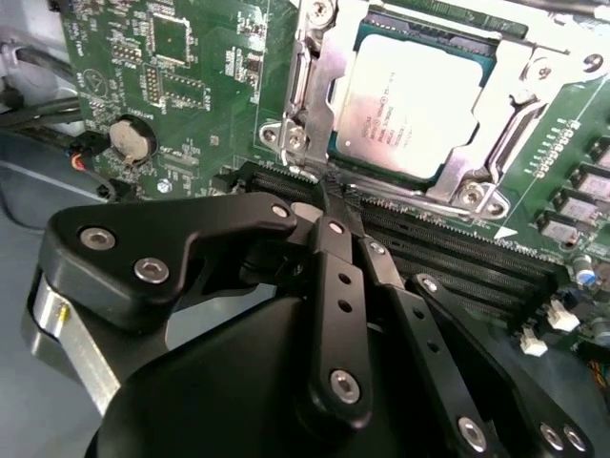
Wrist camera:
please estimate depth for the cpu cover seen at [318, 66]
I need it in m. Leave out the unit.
0.127
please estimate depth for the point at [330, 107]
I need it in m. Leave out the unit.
0.134
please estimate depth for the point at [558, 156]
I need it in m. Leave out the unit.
0.128
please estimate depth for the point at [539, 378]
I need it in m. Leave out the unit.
0.169
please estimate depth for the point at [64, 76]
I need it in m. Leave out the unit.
0.186
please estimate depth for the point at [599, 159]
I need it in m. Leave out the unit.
0.118
